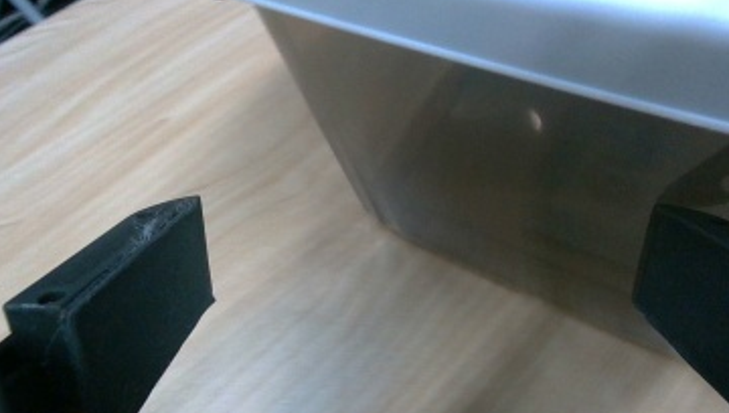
How far away from the viewer does the surface at x=217, y=367 sit, in inches? A rough figure will do.
7
How far away from the viewer does the surface at x=288, y=312 sit, in inches? A rough figure will do.
7
How far away from the viewer does the surface at x=241, y=213 sit, in inches? A rough figure will do.
8
How far away from the viewer does the surface at x=258, y=120 sit, in inches? A rough figure will do.
10
